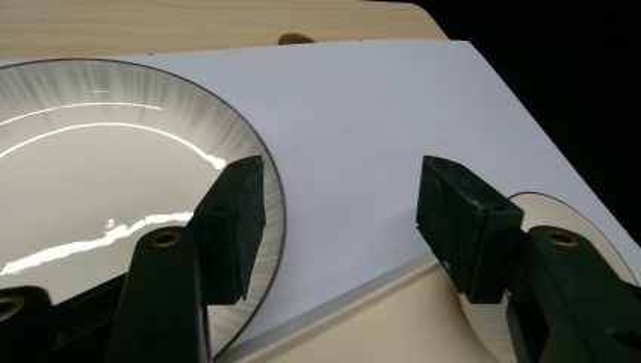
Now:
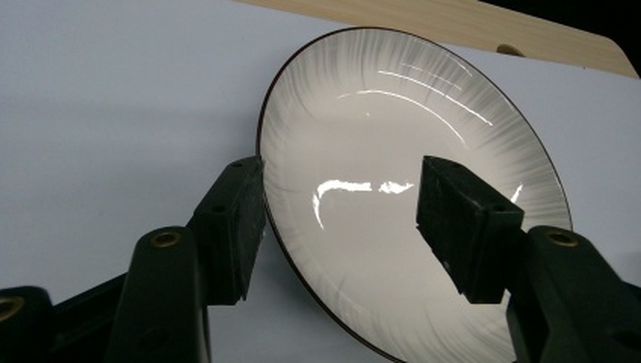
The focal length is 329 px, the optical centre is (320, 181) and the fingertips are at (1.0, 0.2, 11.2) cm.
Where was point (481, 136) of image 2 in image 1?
[211, 139]
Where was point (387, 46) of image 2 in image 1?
[63, 77]
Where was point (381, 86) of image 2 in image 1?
[80, 120]
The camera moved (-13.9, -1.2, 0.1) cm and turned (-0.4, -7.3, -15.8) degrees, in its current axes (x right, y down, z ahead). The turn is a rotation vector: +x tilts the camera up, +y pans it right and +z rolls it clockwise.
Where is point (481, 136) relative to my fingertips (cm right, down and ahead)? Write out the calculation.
Match in image 1: (211, 139)
Lens distortion: small
Corrected for the turn = (211, 139) rotated by (0.4, 7.3, 15.8) degrees = (270, 116)
Shift in x = 270 - 481 = -211 px
Pixels from centre = 270 - 320 = -50 px
Depth = (focal length * move right - pixels from centre * move ahead) / shift = (329 * (-13.9) - (-50) * 0.1) / (-211) = (-4573.1 - (-5)) / (-211) = -4568.1 / (-211) = 21.6 cm
Right of the camera = (x - centre x) * depth / focal length = (481 - 320) * 21.6 / 329 = 10.6 cm
Down from the camera = (y - centre y) * depth / focal length = (136 - 181) * 21.6 / 329 = -3.0 cm
Offset = (right, down, depth) - fingertips = (10.6, -3.0, 21.6) - (1.0, 0.2, 11.2) = (9.6, -3.2, 10.4) cm
If I closed now, would that point be between the fingertips? no
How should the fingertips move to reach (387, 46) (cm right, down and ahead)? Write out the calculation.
Match in image 1: (63, 77)
Lens distortion: small
Corrected for the turn = (63, 77) rotated by (0.4, 7.3, 15.8) degrees = (158, 27)
Shift in x = 158 - 387 = -229 px
Pixels from centre = 158 - 320 = -162 px
Depth = (focal length * move right - pixels from centre * move ahead) / shift = (329 * (-13.9) - (-162) * 0.1) / (-229) = (-4573.1 - (-16.2)) / (-229) = -4556.9 / (-229) = 19.9 cm
Right of the camera = (x - centre x) * depth / focal length = (387 - 320) * 19.9 / 329 = 4.1 cm
Down from the camera = (y - centre y) * depth / focal length = (46 - 181) * 19.9 / 329 = -8.2 cm
Offset = (right, down, depth) - fingertips = (4.1, -8.2, 19.9) - (1.0, 0.2, 11.2) = (3.1, -8.4, 8.7) cm
If I closed now, would that point be between the fingertips? no
